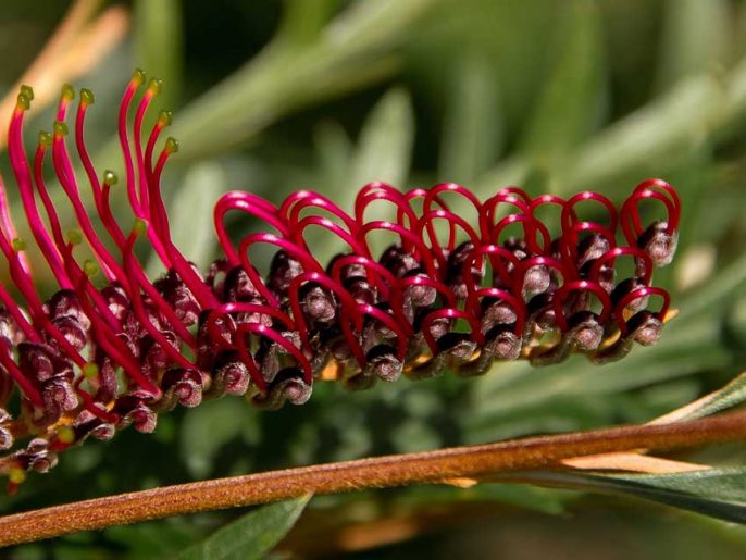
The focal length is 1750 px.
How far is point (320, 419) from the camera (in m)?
0.174
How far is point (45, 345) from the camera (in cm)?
14.2
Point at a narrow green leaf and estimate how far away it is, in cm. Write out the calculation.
Position in the image: (370, 158)
Edge pixels: (315, 251), (409, 95)
Size in pixels = √((409 − 315)² + (251 − 95)²) = 182 px
Physical size ≈ 2.1 cm
Distance = focal length × physical size ÷ size in pixels = 1750 × 2.1 ÷ 182 = 20.2 cm
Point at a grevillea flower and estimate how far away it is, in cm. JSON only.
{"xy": [234, 300], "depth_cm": 14.4}
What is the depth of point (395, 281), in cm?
14.1
